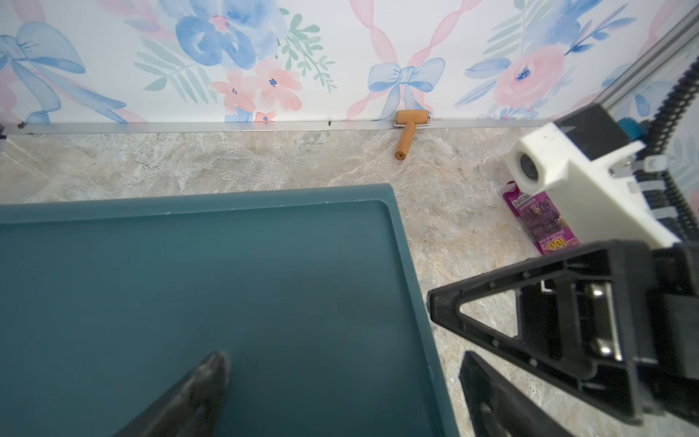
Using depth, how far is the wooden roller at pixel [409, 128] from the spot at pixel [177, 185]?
About 40.3 centimetres apart.
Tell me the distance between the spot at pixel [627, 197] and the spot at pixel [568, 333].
They're about 6.8 centimetres apart.
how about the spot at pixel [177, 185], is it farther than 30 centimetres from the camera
Yes.
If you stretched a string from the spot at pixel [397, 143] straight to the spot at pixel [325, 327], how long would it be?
About 42.1 centimetres, straight-line.
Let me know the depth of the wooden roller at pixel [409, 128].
It's about 46.5 centimetres away.
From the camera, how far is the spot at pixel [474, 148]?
It's roughly 49.6 centimetres from the lens.
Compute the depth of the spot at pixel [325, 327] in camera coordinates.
10.9 centimetres from the camera.
